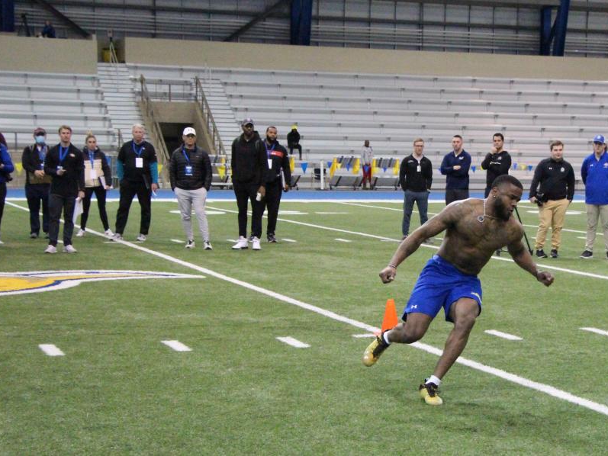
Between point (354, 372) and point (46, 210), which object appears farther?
point (46, 210)

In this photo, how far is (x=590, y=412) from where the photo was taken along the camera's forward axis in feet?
20.3

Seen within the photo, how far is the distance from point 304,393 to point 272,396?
0.21 meters

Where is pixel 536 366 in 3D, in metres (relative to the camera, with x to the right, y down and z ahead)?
(1.71, 1.02, 7.53)

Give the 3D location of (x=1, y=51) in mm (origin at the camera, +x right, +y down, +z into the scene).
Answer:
(-11991, -7012, 41056)

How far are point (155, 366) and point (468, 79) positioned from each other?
41.2m

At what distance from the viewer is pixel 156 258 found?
14810mm

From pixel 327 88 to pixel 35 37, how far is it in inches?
485

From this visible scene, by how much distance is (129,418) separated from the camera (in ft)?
19.6

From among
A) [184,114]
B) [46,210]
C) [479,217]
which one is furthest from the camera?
[184,114]

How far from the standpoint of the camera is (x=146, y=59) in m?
43.4

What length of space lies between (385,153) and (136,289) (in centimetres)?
3050

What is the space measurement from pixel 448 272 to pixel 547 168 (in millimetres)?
9328

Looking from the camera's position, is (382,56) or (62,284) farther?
(382,56)

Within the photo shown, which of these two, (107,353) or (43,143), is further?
(43,143)

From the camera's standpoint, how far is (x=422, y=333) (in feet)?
21.9

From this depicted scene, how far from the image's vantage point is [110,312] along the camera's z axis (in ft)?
32.2

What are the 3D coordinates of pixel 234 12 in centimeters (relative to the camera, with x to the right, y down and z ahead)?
(-312, -968, 4626)

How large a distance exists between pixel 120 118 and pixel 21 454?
34.8 meters

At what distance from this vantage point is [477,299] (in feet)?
22.1

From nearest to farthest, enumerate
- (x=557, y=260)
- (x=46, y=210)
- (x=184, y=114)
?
(x=557, y=260), (x=46, y=210), (x=184, y=114)

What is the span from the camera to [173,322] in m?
9.35

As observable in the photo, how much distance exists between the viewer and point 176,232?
19.4m
